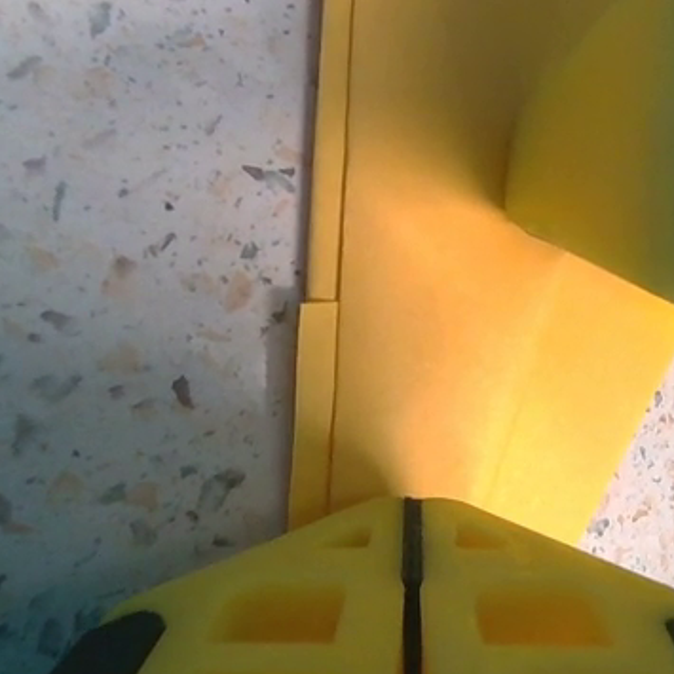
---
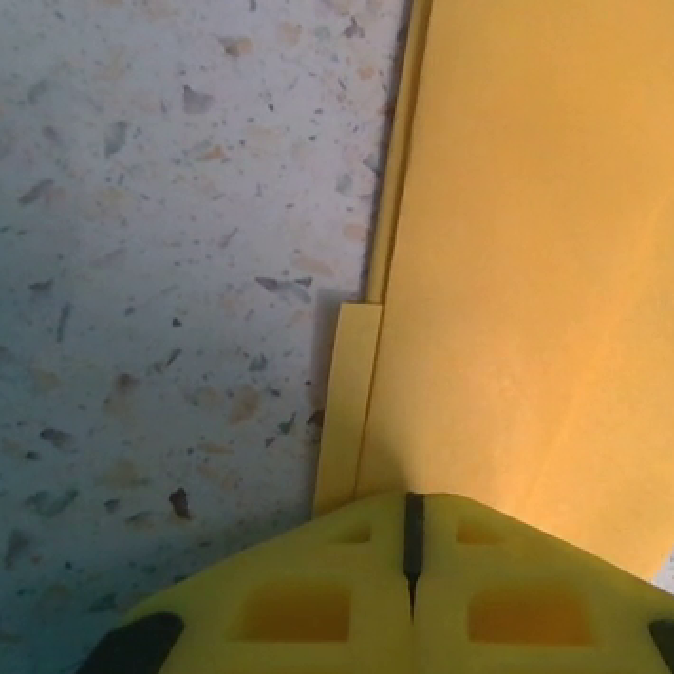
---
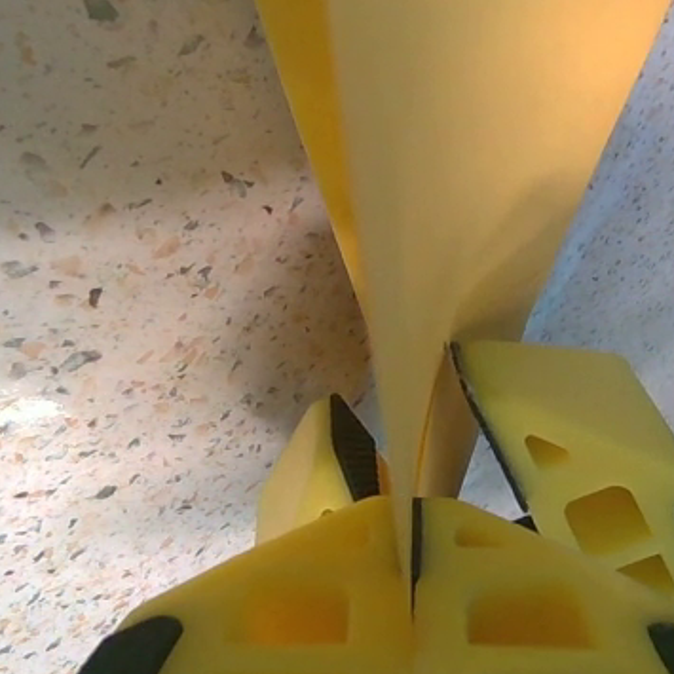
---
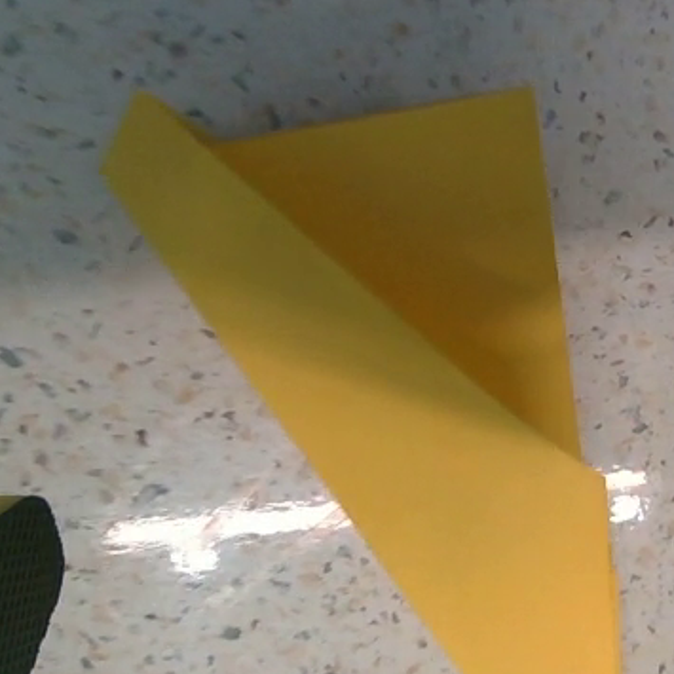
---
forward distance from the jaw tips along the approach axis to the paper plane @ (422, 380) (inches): 1.3
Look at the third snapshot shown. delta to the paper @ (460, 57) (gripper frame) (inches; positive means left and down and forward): (-0.2, -2.1, 1.1)
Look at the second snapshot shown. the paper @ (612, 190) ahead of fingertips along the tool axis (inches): 1.4
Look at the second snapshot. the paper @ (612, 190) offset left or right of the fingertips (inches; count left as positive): -1.1
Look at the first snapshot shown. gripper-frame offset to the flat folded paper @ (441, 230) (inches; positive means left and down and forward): (-0.1, -1.3, 0.9)
